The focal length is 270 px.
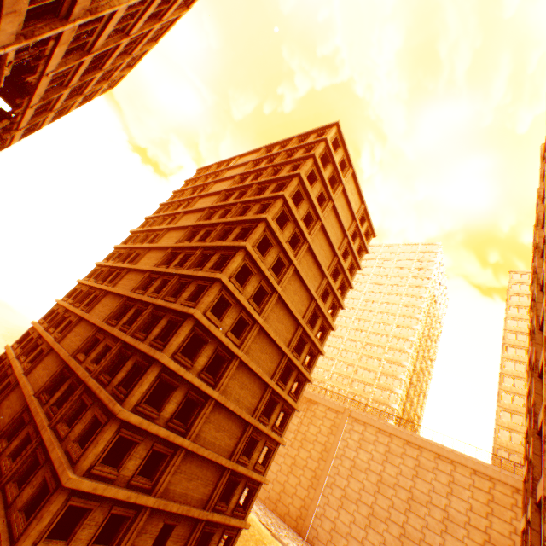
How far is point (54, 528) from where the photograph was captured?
13.9 meters

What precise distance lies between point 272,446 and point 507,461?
41.0 m

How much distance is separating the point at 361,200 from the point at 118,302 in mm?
28659

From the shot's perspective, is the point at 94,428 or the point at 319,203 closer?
the point at 94,428

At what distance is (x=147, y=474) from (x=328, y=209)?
996 inches

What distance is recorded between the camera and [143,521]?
15055 mm

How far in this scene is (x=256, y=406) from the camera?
21.7m

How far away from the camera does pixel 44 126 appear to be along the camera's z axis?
25250 mm

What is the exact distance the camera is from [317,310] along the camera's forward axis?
90.1ft

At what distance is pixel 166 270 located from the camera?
22578 millimetres

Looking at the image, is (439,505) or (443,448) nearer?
(439,505)

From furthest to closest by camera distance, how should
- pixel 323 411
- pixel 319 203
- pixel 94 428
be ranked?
pixel 323 411
pixel 319 203
pixel 94 428

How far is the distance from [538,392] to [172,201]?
39.7m

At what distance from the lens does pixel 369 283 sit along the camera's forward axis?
7544 cm

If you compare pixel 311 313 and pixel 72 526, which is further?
pixel 311 313

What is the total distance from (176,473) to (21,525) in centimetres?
700

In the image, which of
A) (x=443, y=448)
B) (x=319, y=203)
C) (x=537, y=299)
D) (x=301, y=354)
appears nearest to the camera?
(x=537, y=299)

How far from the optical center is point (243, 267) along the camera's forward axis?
21.9 metres

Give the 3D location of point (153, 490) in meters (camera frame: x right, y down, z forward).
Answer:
(-6.73, 12.28, 15.45)

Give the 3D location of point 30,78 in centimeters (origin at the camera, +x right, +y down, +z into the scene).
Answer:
(-1226, -980, 1379)

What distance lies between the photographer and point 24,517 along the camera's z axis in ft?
40.8

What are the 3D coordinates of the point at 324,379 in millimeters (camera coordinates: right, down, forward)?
(11816, 24316, 62500)

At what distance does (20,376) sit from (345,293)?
102ft
